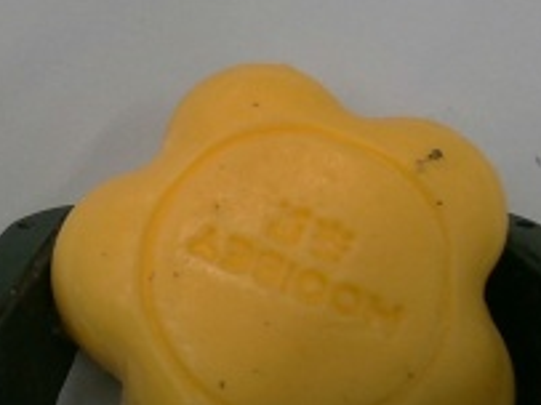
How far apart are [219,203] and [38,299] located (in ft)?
0.092

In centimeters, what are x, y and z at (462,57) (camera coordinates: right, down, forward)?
(4.0, -3.0, 12.7)

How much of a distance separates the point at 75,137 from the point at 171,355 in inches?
2.57

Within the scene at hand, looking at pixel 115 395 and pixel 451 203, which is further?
pixel 115 395

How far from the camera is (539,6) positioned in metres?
0.132

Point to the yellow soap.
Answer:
(286, 294)

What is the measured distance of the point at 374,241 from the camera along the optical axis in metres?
0.068

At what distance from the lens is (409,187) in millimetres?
71

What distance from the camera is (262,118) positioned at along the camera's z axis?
72 millimetres

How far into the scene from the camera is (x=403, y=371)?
65 mm

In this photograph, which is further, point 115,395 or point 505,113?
point 505,113

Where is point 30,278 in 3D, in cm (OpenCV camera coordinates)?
(-3.1, 1.0, 7.2)

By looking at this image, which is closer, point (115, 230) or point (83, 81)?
point (115, 230)

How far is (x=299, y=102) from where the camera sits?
75 millimetres

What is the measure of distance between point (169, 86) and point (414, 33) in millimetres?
53

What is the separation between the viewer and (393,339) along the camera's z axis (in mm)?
66

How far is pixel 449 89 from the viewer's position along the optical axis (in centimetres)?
12.4

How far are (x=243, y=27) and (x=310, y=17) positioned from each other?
0.048 ft
